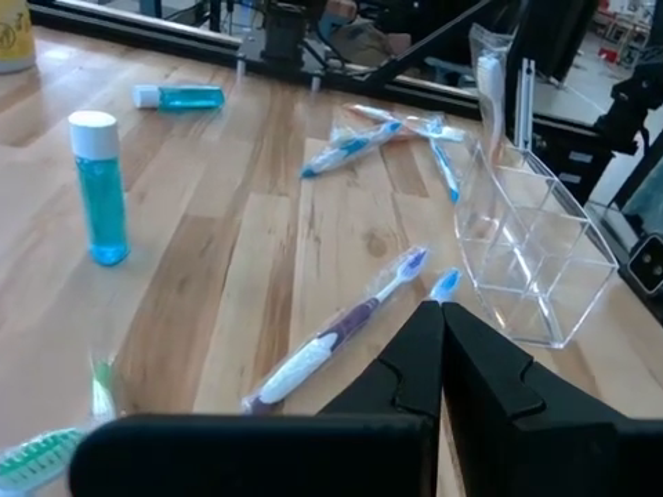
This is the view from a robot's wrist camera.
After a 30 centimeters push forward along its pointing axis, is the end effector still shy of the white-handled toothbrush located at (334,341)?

no

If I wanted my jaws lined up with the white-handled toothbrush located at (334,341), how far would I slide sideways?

That's 5.2 centimeters left.

